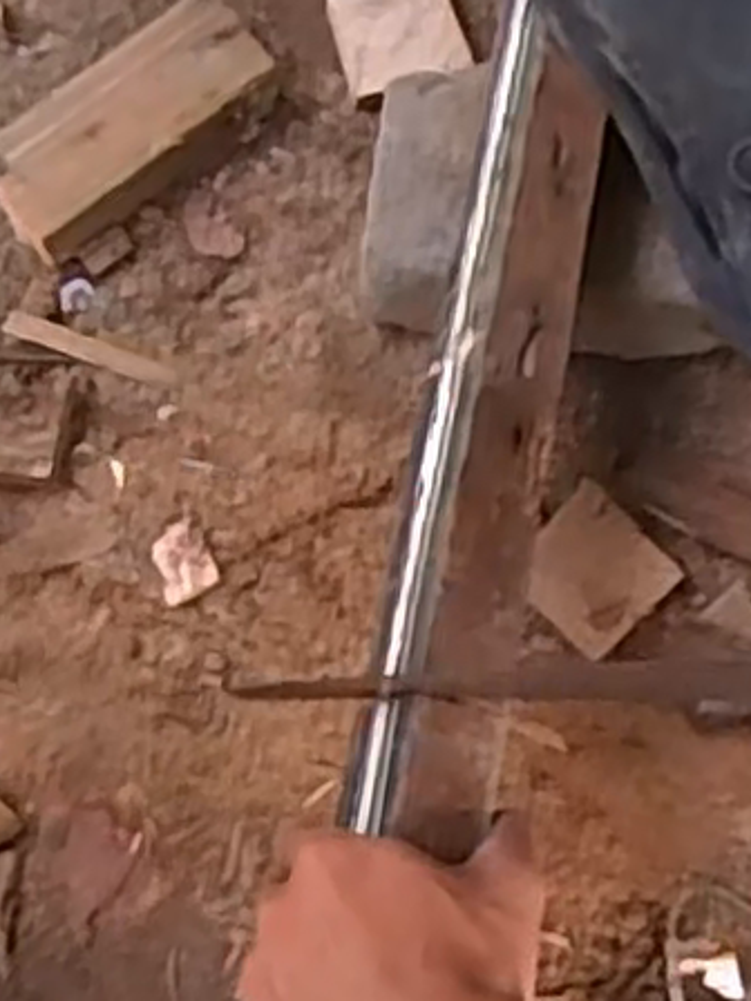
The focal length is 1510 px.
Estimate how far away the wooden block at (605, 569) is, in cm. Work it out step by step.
Opposite edges: (544, 523), (642, 621)
True span ≈ 6.1 cm
Apparent span = √((642 - 544)² + (621 - 523)²) = 139 px
Depth = focal length · true span / apparent span = 1510 · 6.1 / 139 = 66.3 cm
